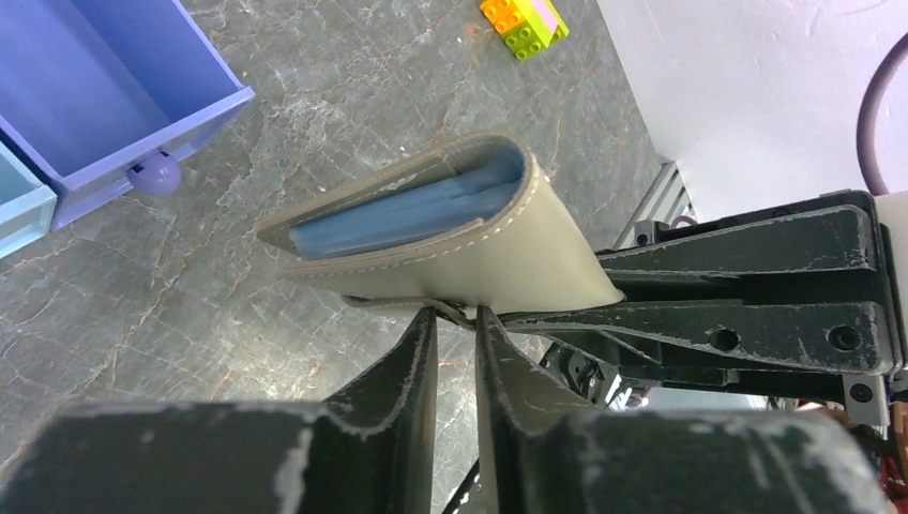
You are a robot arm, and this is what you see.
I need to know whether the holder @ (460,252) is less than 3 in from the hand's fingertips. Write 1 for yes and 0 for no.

1

